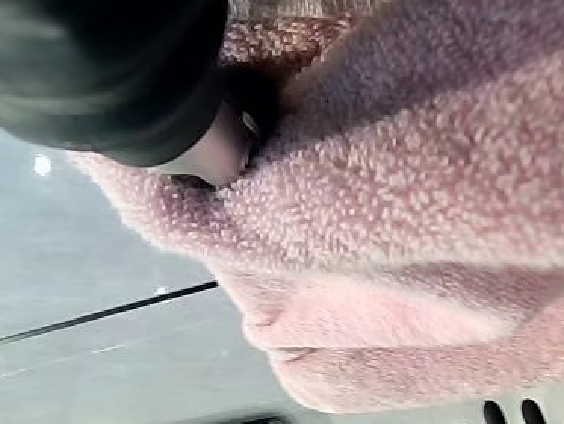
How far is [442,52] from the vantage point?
4.02 inches

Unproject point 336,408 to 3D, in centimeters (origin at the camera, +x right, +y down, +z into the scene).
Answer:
(1.9, 6.9, 17.4)

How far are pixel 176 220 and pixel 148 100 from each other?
0.030 m

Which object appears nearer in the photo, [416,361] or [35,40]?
[35,40]

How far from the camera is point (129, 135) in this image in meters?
0.075

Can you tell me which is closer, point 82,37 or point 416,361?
point 82,37

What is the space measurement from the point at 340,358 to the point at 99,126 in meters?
0.120

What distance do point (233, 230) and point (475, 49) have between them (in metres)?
0.065

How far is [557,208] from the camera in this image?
105 millimetres

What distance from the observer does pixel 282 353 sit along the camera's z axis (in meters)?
0.164

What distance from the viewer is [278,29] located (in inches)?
3.91

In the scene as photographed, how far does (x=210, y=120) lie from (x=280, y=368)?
91 mm

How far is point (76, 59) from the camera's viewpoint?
0.186 ft

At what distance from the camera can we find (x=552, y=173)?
0.344ft

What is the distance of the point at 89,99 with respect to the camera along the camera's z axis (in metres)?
0.063

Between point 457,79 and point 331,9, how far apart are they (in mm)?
31

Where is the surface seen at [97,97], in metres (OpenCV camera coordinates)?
(-0.025, -0.015, 0.063)

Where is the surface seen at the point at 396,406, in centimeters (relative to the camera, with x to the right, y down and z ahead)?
(4.3, 7.2, 18.6)

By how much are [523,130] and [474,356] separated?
9.4cm

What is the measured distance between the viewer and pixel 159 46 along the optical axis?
0.215ft
